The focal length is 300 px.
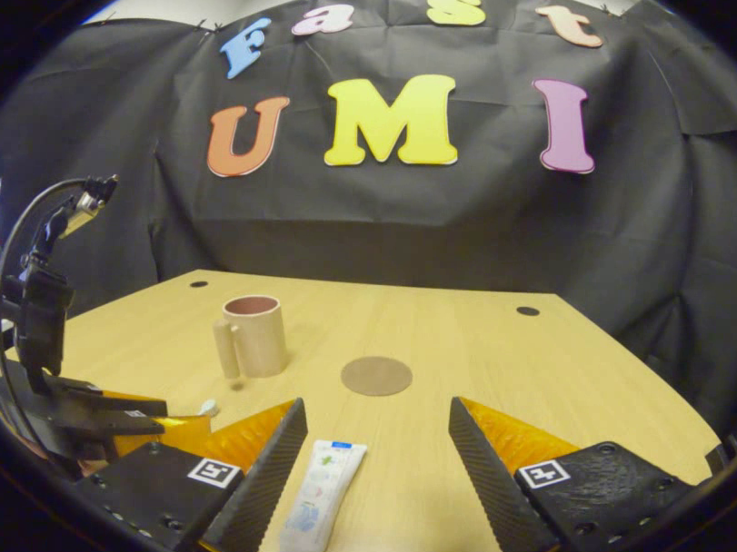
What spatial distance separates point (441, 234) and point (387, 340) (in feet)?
1.161

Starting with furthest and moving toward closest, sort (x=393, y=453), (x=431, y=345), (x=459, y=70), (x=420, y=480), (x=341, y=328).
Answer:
(x=459, y=70) → (x=341, y=328) → (x=431, y=345) → (x=393, y=453) → (x=420, y=480)

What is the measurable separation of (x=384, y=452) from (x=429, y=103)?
84.0cm

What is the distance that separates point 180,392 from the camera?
301 millimetres

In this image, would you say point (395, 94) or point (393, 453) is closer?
point (393, 453)

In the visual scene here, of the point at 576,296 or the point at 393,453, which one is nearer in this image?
the point at 393,453

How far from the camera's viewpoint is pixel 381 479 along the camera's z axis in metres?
0.204

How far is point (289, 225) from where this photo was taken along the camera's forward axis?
775mm

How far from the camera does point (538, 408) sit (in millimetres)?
279

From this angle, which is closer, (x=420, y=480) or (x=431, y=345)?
(x=420, y=480)

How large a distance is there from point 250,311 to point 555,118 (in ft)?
2.672

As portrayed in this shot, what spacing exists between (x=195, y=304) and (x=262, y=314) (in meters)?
0.379

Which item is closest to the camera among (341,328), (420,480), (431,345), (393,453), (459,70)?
(420,480)

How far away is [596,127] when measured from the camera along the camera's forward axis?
468 millimetres

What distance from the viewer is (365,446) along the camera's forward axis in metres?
0.244

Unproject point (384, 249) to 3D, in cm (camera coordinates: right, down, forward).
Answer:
(4.1, -7.7, 73.5)

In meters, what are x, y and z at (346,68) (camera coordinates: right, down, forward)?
(-0.081, -0.732, 0.682)

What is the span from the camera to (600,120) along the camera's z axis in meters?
0.456

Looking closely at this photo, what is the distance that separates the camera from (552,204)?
584mm

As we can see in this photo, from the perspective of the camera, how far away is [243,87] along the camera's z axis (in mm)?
773

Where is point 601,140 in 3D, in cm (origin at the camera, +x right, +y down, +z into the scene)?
(58.2, -39.5, 47.5)

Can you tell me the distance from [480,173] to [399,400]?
0.594 m

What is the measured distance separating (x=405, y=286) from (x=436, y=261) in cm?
10.7
